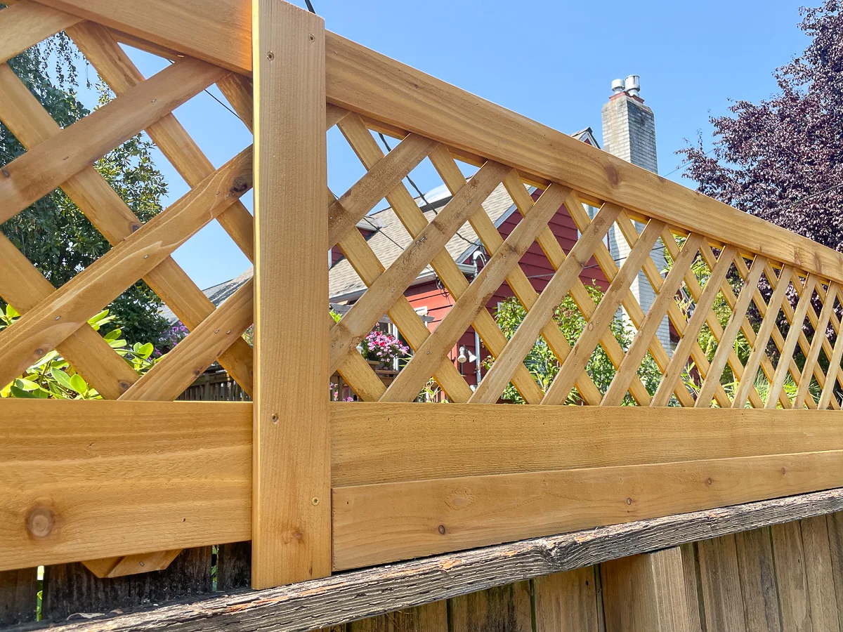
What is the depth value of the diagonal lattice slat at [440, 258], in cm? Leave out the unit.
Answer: 127
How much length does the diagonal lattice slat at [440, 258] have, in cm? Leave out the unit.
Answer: 48
